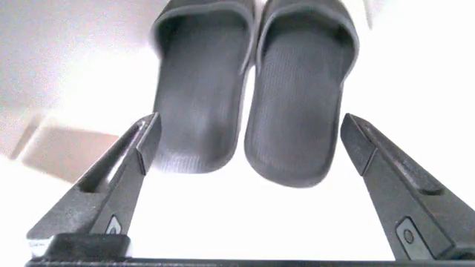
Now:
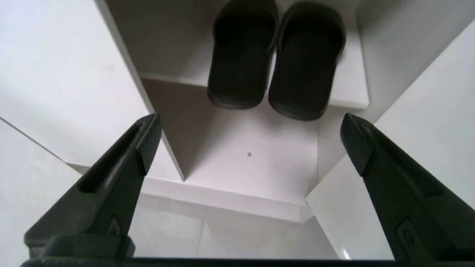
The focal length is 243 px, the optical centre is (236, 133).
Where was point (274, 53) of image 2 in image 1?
[252, 68]
